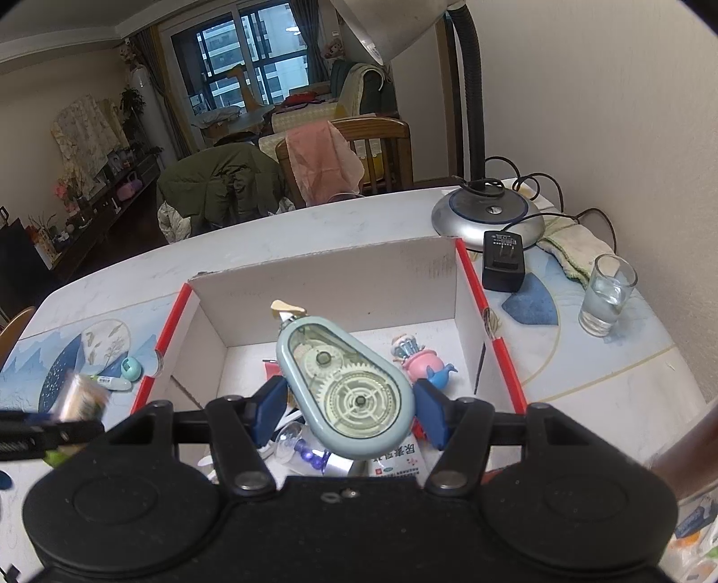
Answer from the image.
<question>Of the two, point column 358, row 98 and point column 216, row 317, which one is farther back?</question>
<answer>Point column 358, row 98.</answer>
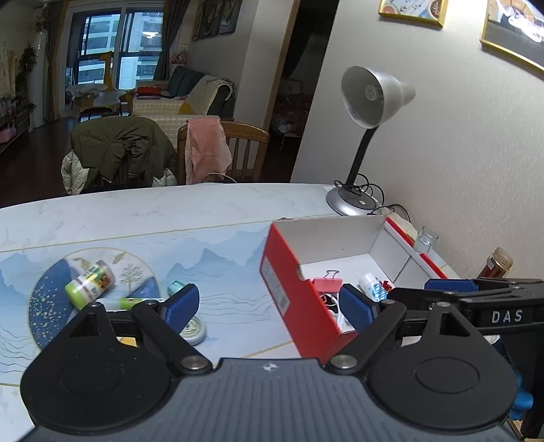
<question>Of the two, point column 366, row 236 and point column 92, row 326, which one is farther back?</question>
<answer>Point column 366, row 236.</answer>
